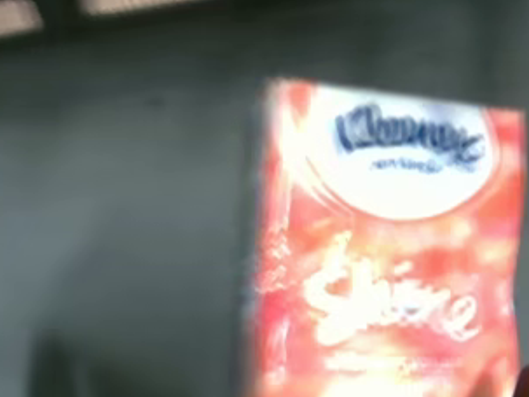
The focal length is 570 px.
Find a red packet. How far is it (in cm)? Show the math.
Location: (384, 362)
Endpoints: (257, 278), (512, 288)
Apparent size = √((512 - 257)² + (288 - 278)²) = 255 px
Real size ≈ 5.0 cm
Distance = focal length × real size / apparent size = 570 × 5.0 / 255 = 11.2 cm
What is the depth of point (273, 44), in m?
0.131
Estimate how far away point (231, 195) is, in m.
0.134
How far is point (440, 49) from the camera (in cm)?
14.0
